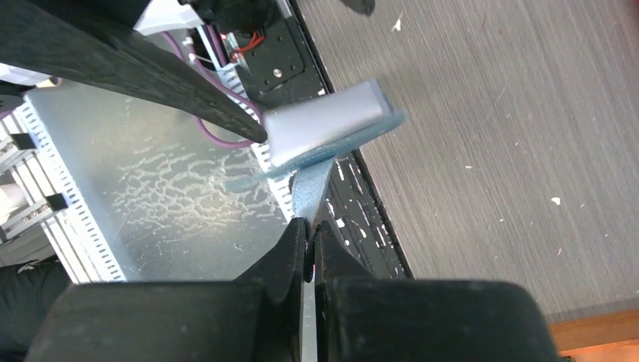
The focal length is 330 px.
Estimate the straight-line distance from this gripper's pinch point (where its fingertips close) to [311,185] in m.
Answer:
0.018

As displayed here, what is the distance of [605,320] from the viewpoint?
38.9cm

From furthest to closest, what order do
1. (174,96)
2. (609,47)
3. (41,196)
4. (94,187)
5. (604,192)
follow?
(41,196) > (94,187) > (604,192) > (609,47) > (174,96)

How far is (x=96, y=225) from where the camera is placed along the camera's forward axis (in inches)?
22.37

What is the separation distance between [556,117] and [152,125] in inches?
21.08

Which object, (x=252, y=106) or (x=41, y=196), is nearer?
(x=252, y=106)

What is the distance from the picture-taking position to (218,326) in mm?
31

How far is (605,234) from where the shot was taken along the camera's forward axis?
0.377 m

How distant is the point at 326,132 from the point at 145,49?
84 mm

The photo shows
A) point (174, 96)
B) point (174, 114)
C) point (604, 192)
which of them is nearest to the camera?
point (174, 96)

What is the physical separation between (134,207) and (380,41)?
1.501 feet

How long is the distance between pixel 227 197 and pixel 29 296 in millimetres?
532

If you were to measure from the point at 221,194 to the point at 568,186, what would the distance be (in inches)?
17.72

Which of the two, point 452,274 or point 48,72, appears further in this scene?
point 452,274

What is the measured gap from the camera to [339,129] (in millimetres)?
161

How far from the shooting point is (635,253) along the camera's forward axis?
374mm

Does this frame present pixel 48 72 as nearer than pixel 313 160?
Yes

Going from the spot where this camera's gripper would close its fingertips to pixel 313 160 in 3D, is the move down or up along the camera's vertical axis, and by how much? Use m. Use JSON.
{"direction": "up", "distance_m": 0.030}

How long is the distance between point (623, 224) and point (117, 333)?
1.655 feet

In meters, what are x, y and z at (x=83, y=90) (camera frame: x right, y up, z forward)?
(-0.368, 0.149, 0.512)

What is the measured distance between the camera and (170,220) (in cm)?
52.4

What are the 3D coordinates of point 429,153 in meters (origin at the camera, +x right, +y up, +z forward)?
(0.143, 0.039, 0.406)

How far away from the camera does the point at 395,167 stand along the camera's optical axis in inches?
16.54

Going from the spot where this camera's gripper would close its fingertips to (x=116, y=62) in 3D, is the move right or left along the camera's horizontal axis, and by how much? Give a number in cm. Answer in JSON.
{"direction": "left", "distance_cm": 5.9}

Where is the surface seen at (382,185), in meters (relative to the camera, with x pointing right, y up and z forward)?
(0.088, -0.001, 0.430)

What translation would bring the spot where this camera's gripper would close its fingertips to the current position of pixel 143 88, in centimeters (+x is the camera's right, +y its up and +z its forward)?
(-5.5, 5.0, -4.0)

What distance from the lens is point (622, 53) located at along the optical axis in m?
0.336
